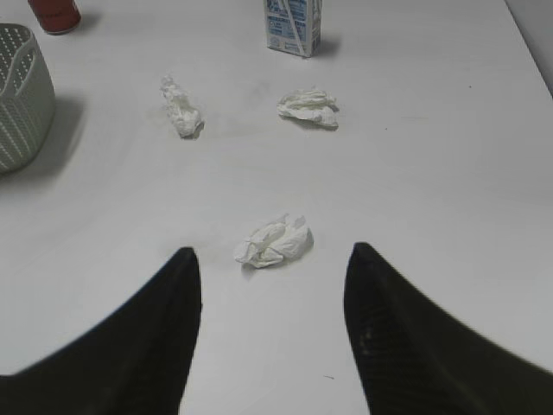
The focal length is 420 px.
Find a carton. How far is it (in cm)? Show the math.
Pixel: (293, 27)
Endpoints: (266, 29), (320, 29)
Apparent size = 320 - 266 = 54 px
Actual size ≈ 6.8 cm
Depth = focal length × actual size / apparent size = 420 × 6.8 / 54 = 52.9 cm
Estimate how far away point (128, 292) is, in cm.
36.6
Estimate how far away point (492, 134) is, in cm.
45.0
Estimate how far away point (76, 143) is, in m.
0.482
